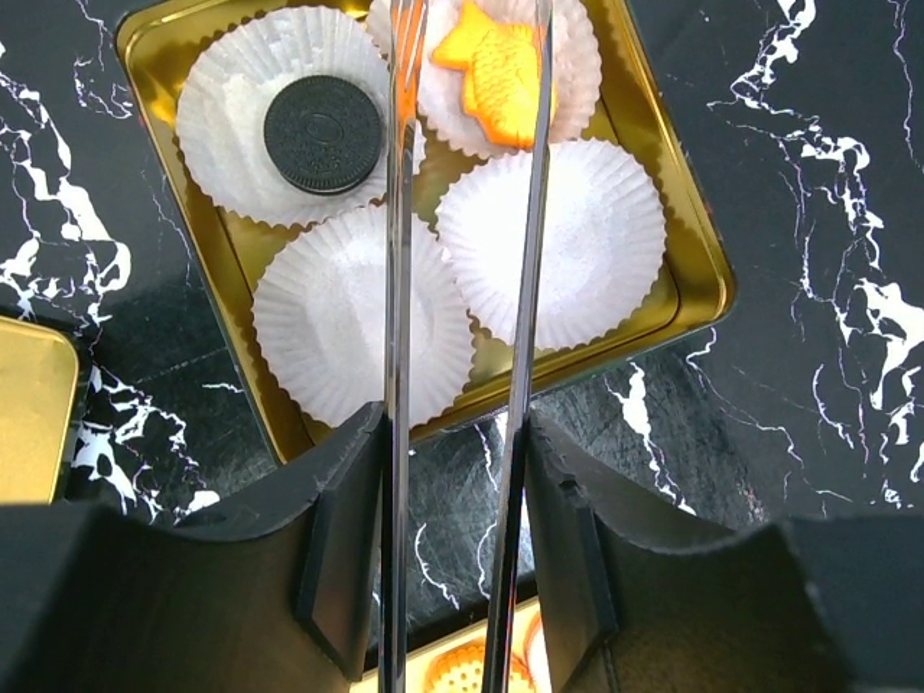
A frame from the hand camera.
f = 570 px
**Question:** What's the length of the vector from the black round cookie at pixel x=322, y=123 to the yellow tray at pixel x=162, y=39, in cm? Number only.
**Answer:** 6.2

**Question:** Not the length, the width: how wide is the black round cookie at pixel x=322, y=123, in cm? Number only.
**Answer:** 4.6

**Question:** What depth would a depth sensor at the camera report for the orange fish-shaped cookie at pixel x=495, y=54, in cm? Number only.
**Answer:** 22.0

